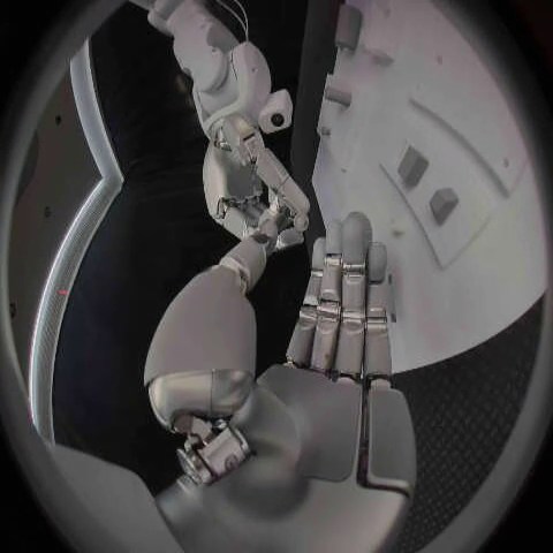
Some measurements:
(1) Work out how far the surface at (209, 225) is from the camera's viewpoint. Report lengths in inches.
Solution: about 35.5 inches
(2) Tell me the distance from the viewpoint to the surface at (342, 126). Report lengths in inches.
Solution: about 8.0 inches
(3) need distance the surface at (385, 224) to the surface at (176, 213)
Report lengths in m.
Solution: about 1.205 meters
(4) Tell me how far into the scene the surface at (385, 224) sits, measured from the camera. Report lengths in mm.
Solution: about 149 millimeters
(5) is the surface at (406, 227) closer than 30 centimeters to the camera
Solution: yes
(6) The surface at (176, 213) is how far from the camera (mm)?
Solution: about 952 millimeters
